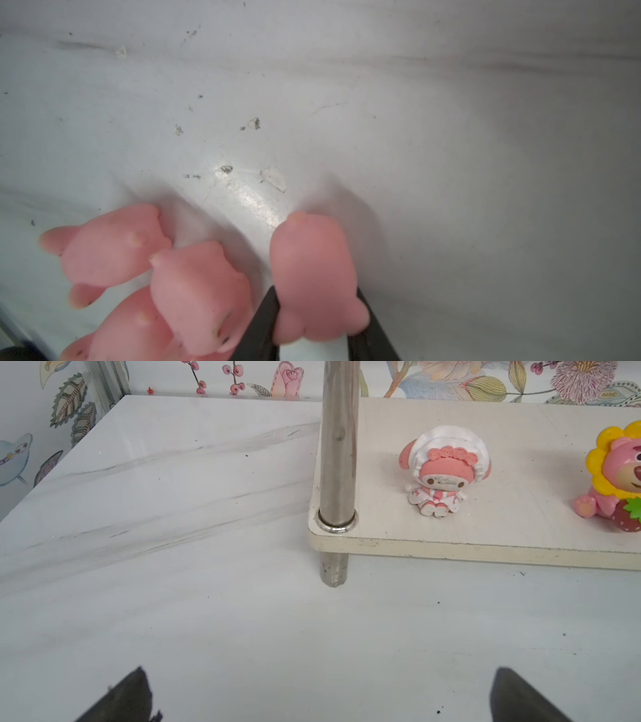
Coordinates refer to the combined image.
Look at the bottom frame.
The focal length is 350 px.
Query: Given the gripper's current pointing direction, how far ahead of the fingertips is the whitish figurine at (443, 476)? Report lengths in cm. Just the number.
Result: 14.3
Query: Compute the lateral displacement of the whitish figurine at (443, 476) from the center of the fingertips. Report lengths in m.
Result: 0.078 right
